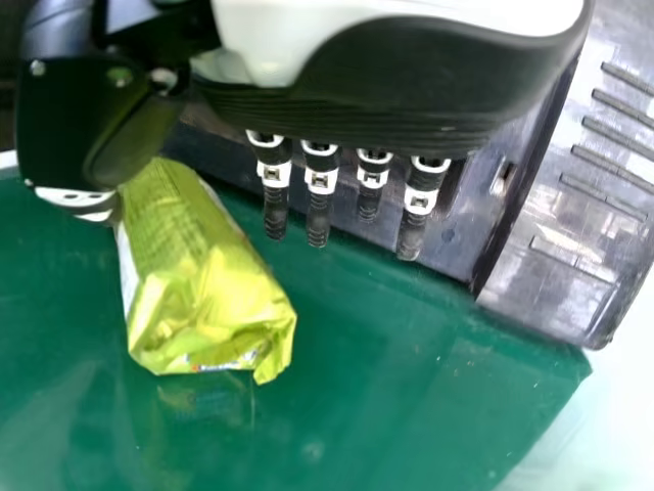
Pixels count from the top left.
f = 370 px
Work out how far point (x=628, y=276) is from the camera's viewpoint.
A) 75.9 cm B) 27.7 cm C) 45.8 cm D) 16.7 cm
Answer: D)
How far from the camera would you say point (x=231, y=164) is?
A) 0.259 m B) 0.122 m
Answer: A)
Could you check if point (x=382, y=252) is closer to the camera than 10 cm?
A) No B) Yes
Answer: A)
